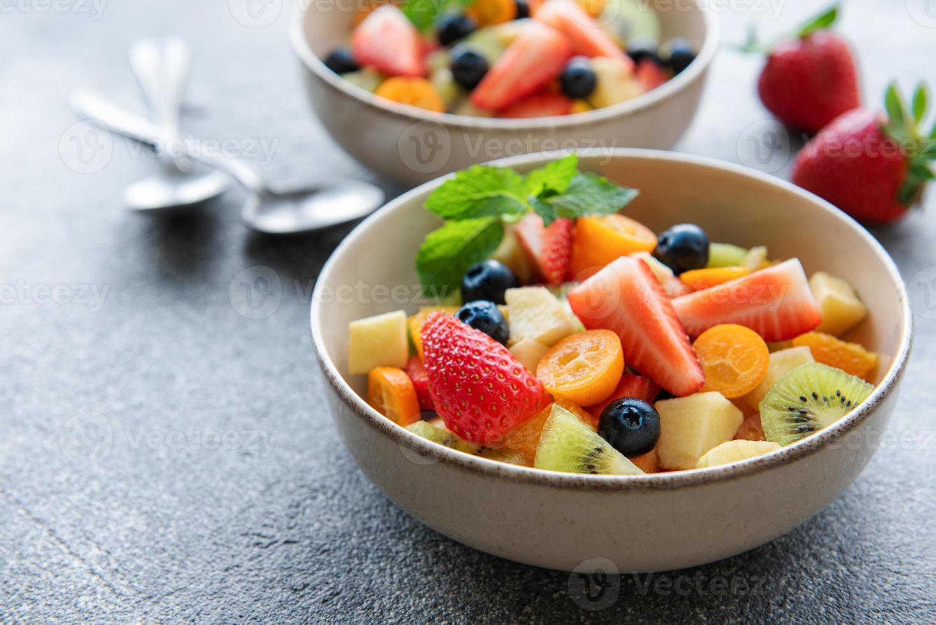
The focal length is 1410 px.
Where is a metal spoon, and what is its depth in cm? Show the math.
Location: (259, 192)
Edge pixels: (71, 103), (358, 218)
Span in pixels = sqrt((358 - 71)^2 + (218 - 103)^2) = 309 px
True span: about 11.0 cm
Depth = focal length * true span / span in pixels = 1410 * 11.0 / 309 = 50.2 cm
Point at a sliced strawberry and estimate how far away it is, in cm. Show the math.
Location: (754, 303)
Edge pixels: (676, 310), (814, 300)
Span in pixels = sqrt((814 - 676)^2 + (310 - 300)^2) = 138 px
True span: about 3.7 cm
Depth = focal length * true span / span in pixels = 1410 * 3.7 / 138 = 37.8 cm
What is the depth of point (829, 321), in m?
0.389
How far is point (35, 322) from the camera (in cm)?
46.1
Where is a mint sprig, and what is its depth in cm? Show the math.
Location: (500, 206)
Edge pixels: (419, 249), (633, 189)
Span in pixels = sqrt((633 - 419)^2 + (249 - 189)^2) = 222 px
True span: about 6.4 cm
Depth = focal length * true span / span in pixels = 1410 * 6.4 / 222 = 40.6 cm
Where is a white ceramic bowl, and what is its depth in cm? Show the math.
Location: (621, 500)
Edge pixels: (340, 426), (906, 346)
Span in pixels = sqrt((906 - 340)^2 + (426 - 346)^2) = 572 px
True span: about 13.8 cm
Depth = focal length * true span / span in pixels = 1410 * 13.8 / 572 = 34.0 cm
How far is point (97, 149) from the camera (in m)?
0.546
